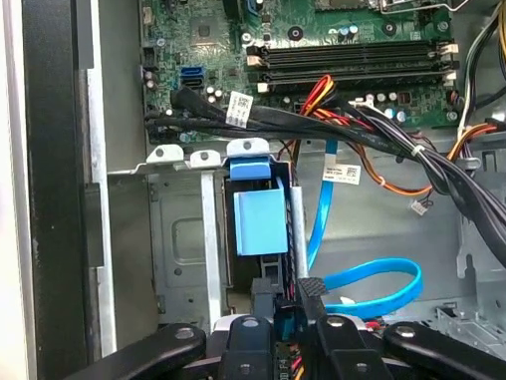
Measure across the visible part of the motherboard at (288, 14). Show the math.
Real size ≈ 24.1 cm
Edge pixels: (142, 14), (449, 14)
Size in pixels = 449 - 142 = 307 px
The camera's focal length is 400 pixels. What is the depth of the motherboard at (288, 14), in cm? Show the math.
Depth = focal length * real size / size in pixels = 400 * 24.1 / 307 = 31.4 cm
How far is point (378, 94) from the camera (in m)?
0.298
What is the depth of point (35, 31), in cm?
14.7
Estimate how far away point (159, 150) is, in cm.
16.2
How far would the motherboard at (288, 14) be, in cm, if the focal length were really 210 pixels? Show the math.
Depth = focal length * real size / size in pixels = 210 * 24.1 / 307 = 16.5 cm
